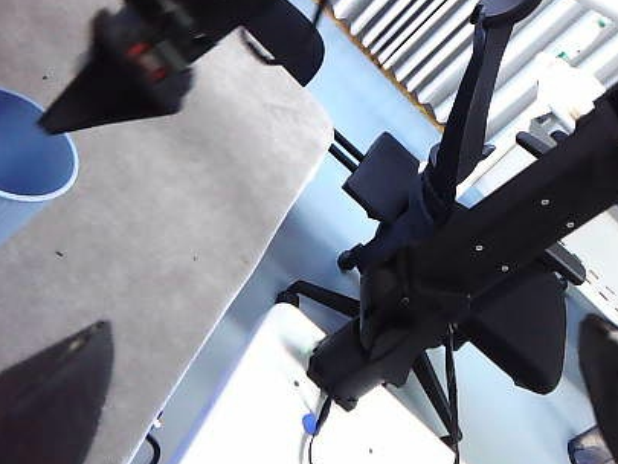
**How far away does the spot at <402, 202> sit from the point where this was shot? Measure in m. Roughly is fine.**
It's 1.39 m away.

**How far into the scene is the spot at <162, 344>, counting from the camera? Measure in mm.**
540 mm, roughly.

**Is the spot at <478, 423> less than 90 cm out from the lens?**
nope

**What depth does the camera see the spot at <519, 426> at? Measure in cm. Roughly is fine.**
I'd estimate 218 cm.

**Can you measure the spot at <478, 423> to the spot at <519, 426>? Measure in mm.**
Best guess: 229 mm.

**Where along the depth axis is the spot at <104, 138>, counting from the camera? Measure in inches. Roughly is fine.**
The depth is 25 in.

